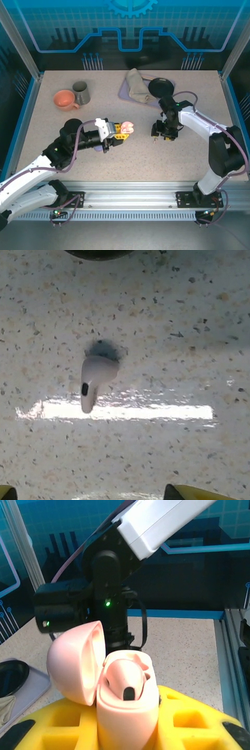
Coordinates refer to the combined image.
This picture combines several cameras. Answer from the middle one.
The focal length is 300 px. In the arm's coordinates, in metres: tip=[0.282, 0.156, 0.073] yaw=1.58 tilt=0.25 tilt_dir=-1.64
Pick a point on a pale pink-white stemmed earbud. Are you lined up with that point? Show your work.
Pale pink-white stemmed earbud: pixel (94, 379)
Spot straight below the gripper: (121, 406)
Offset right in the picture ≈ -0.011 m
Offset up in the picture ≈ 0.019 m
Picture right, in the arm's axes = (cos(yaw), sin(yaw)) = (cos(1.58), sin(1.58)) = (-0.009, 1.000)
Picture up, in the arm's axes = (-sin(yaw), cos(yaw)) = (-1.000, -0.009)
Move = offset right × picture right + offset up × picture up = -0.011 × (-0.009, 1.000) + 0.019 × (-1.000, -0.009) = (-0.019, -0.011) m
New position = tip + move = (0.282, 0.156) + (-0.019, -0.011) = (0.263, 0.145) m
Distance to move = √((-0.019)² + (-0.011)²) = 0.022 m
Lined up (within 0.02 m)? 0.022 ≥ 0.02, so no
